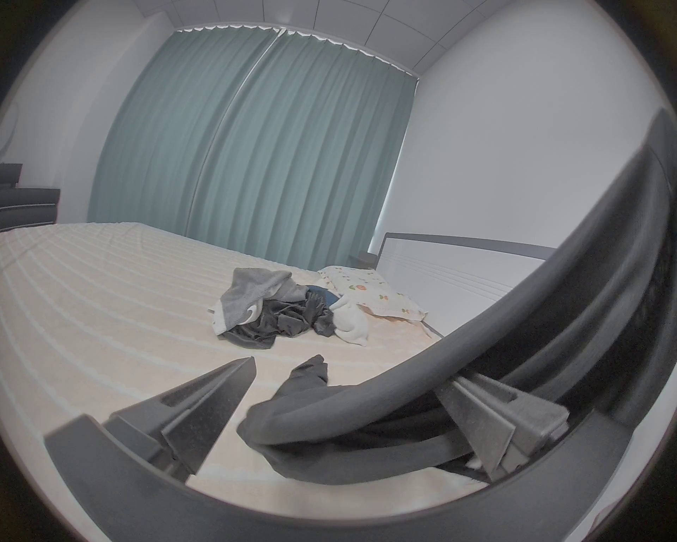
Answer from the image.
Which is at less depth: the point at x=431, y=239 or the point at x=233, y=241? The point at x=431, y=239 is nearer the lens.
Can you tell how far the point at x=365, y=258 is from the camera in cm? About 164.0 cm from the camera.
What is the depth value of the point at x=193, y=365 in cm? Roughly 23.9 cm.
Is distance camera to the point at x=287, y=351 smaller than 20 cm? No.
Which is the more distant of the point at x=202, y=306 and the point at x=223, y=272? The point at x=223, y=272 is further.
